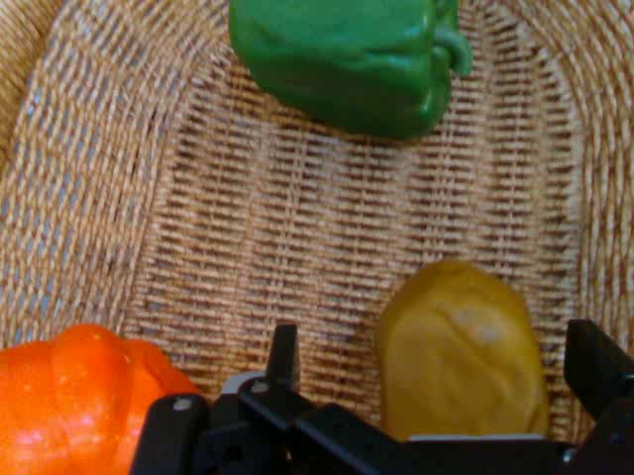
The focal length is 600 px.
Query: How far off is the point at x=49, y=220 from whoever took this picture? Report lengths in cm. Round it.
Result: 23cm
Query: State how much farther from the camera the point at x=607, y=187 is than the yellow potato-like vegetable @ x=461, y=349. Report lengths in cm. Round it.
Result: 5cm
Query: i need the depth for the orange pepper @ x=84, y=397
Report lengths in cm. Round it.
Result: 16cm
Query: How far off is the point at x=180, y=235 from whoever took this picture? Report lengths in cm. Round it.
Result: 25cm
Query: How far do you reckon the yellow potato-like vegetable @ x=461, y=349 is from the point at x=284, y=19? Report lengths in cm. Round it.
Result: 13cm
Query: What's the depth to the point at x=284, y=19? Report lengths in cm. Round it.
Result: 21cm
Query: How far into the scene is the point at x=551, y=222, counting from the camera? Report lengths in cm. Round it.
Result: 23cm
